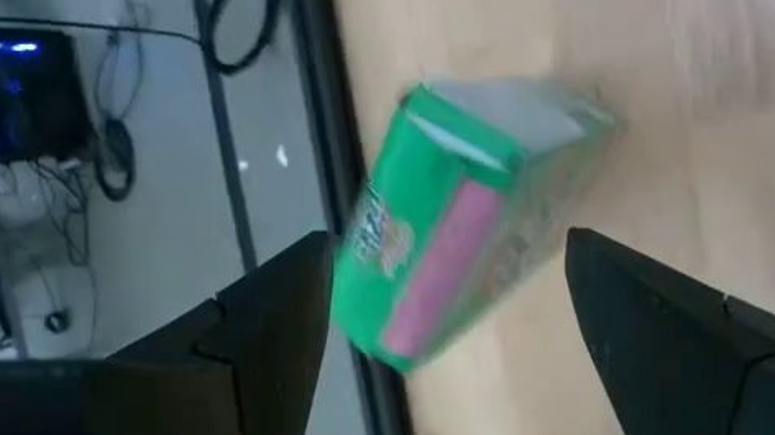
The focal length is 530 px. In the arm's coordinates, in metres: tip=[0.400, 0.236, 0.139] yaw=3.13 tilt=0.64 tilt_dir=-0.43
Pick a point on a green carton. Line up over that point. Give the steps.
Green carton: at (493, 140)
Spot straight below the gripper: (477, 232)
Gap right in the image ≈ 0.004 m
Gap up in the image ≈ 0.021 m
Image right, in the arm's axes = (cos(yaw), sin(yaw)) = (cos(3.13), sin(3.13)) = (-1.000, 0.012)
Image up, in the arm's axes = (-sin(yaw), cos(yaw)) = (-0.012, -1.000)
Move = gap right × image right + gap up × image up = 0.004 × (-1.000, 0.012) + 0.021 × (-0.012, -1.000) = (-0.004, -0.021) m
New position = tip + move = (0.400, 0.236) + (-0.004, -0.021) = (0.396, 0.215) m
Length of the move = √((-0.004)² + (-0.021)²) = 0.021 m
Lined up already (within 0.02 m)? 0.021 ≥ 0.02, so no
